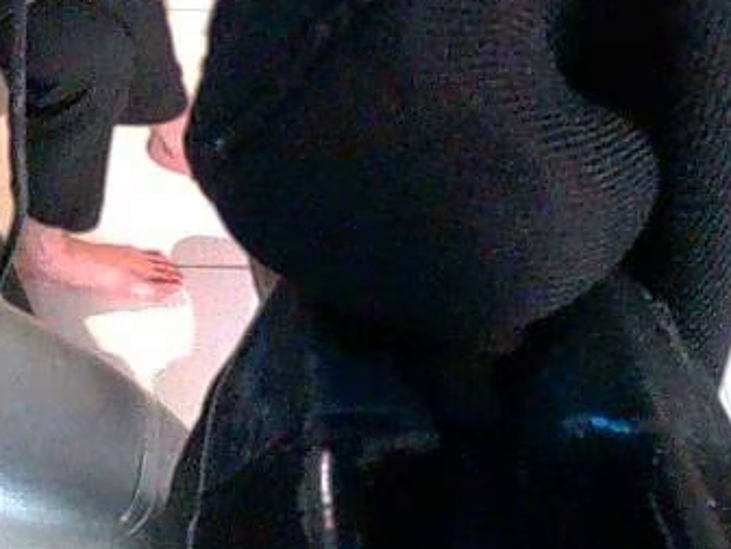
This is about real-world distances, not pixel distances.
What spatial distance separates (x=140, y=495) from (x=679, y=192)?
347mm

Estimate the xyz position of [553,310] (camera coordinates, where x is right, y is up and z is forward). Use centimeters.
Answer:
(1.4, -0.3, 6.4)

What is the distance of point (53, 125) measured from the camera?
908 mm

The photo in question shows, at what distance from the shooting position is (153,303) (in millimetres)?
1071

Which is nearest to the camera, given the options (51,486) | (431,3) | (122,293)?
(431,3)

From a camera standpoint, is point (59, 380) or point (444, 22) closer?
point (444, 22)

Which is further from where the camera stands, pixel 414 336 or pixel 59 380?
pixel 59 380

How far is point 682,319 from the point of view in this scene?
3.04 inches

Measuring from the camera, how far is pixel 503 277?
0.061 m

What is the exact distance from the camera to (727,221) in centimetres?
7.2

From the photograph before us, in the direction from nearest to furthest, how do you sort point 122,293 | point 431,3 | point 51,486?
point 431,3 < point 51,486 < point 122,293

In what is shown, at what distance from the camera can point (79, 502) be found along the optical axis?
0.352m

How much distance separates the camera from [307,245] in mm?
63

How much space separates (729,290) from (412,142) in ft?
0.124

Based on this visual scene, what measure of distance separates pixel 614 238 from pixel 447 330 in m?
0.014

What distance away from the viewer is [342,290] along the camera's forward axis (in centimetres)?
6.4

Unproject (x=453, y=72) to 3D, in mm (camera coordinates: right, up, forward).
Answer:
(6, 13, 55)

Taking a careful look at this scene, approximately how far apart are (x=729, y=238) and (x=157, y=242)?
1.123 m

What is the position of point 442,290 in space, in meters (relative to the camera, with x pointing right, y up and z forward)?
(0.005, -0.001, 0.061)

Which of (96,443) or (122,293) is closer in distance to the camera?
(96,443)

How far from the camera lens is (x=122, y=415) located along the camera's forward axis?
0.374 m

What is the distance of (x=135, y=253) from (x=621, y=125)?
1049 mm
